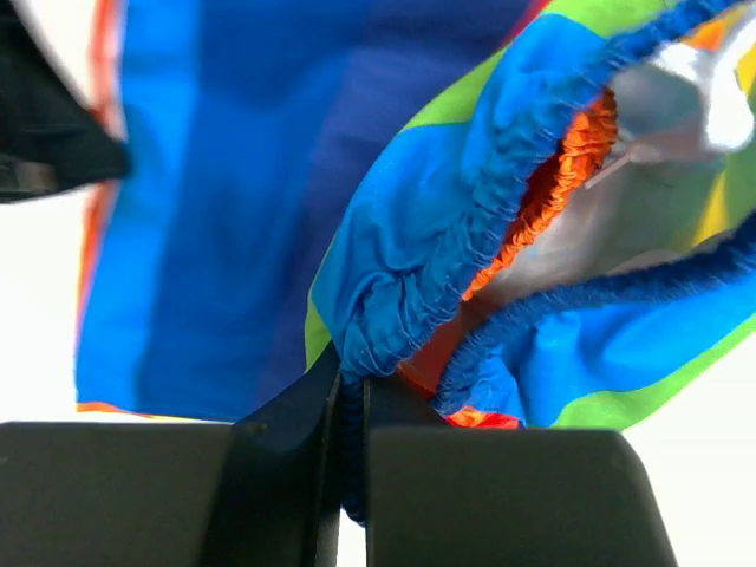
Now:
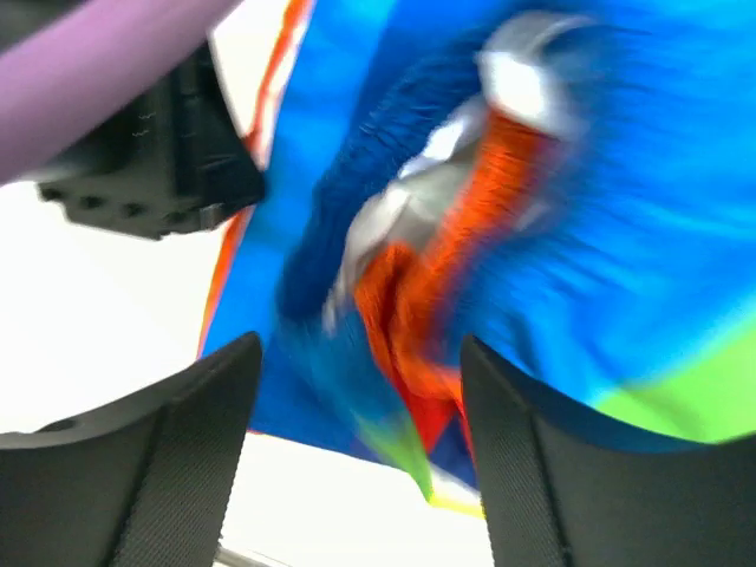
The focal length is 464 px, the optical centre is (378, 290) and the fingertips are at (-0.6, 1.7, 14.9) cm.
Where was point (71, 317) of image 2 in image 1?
out of view
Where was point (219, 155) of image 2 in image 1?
[56, 123]
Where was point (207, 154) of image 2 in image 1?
[35, 118]
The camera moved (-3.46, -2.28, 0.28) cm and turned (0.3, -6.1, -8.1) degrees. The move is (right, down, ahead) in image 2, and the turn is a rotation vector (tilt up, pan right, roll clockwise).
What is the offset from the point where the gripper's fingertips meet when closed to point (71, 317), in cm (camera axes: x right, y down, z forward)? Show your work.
Same point in image 1: out of view, so can't triangulate
Estimated depth ≈ 29.0 cm
Right of the camera ≈ -19.4 cm
Down from the camera ≈ 1.7 cm
Offset = (right, down, depth) - fingertips = (-19.4, 1.7, 29.0) - (-0.6, 1.7, 14.9) = (-18.8, 0.0, 14.1) cm
Between the fingers? no
